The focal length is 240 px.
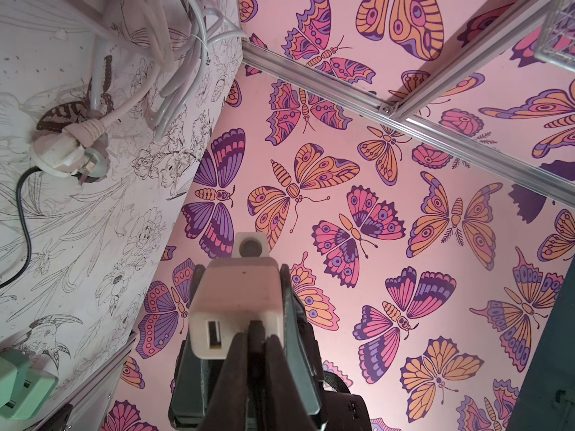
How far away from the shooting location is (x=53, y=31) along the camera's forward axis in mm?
152

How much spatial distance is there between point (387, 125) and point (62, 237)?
0.69 metres

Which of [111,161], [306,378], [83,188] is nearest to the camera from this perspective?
[306,378]

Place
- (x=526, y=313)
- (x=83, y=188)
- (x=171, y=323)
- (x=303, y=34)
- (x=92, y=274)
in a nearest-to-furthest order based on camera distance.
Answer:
(x=83, y=188), (x=92, y=274), (x=303, y=34), (x=171, y=323), (x=526, y=313)

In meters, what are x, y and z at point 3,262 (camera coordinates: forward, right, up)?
(0.176, -0.241, -0.038)

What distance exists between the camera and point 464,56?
40.8 cm

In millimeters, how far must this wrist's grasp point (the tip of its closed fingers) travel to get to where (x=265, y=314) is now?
12

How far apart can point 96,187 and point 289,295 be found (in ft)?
0.85

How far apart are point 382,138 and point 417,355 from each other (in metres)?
0.52

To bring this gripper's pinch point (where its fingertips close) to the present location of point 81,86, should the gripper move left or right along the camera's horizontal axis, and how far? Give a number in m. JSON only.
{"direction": "left", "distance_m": 0.168}

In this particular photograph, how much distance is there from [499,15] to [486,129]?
27.4 cm

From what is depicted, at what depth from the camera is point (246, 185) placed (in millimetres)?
616

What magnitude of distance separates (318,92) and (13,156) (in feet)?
1.98

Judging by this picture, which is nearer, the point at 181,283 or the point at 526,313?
the point at 181,283

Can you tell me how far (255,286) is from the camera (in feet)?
0.36

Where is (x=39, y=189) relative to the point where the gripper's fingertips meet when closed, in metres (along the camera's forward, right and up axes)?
(0.089, -0.203, 0.070)

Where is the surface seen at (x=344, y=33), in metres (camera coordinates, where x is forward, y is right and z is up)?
(0.477, 0.105, 0.327)

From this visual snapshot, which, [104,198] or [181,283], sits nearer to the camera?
[104,198]

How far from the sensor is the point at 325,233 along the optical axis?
2.088 feet

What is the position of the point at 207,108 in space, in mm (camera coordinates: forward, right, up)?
(477, -165, 207)

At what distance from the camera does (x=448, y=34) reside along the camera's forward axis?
41.7 centimetres

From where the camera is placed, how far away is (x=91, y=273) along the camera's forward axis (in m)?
0.30

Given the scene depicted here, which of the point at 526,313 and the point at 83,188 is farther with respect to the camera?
the point at 526,313

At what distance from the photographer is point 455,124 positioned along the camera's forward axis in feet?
2.02

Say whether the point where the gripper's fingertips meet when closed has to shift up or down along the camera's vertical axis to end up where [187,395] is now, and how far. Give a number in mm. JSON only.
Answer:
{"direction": "down", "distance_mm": 46}

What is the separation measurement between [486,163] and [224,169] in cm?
65.4

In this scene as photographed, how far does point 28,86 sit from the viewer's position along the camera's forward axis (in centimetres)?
14.8
